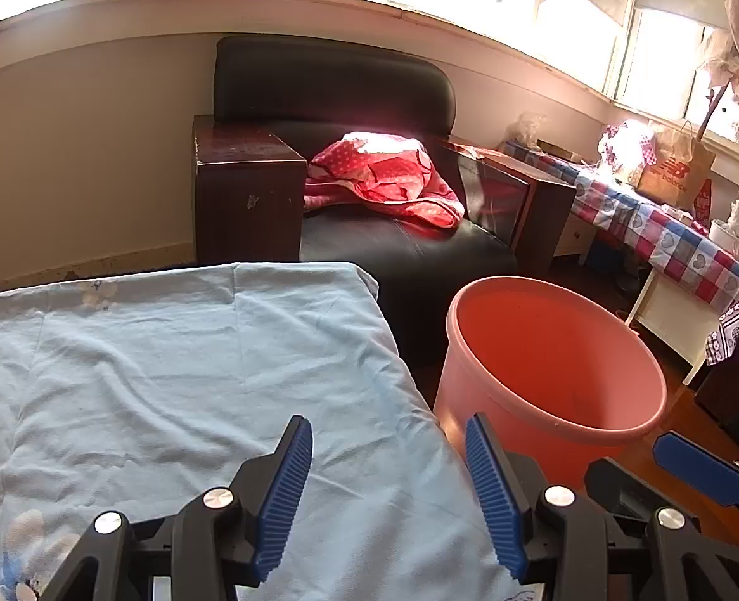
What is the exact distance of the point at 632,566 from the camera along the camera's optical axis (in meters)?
0.055

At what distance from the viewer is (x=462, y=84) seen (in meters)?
1.422

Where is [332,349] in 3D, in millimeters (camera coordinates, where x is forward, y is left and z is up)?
(327, 31, -41)

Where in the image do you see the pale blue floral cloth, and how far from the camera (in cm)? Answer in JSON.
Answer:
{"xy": [154, 403], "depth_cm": 24.7}

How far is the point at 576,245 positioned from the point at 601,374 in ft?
5.416

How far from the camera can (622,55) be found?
166.0cm

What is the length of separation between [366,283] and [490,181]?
68.8 cm

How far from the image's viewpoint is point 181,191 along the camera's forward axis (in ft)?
3.828

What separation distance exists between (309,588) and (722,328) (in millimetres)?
1453

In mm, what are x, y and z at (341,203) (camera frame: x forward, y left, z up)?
(932, 68, 235)

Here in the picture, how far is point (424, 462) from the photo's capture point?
0.235 metres

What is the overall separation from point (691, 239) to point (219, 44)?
1669 mm

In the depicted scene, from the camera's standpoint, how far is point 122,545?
0.055 metres

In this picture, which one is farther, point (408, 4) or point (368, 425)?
point (408, 4)

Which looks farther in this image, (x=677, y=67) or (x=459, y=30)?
(x=677, y=67)

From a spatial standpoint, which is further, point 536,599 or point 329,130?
point 329,130

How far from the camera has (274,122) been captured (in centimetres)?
98.6

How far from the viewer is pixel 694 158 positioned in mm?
1191
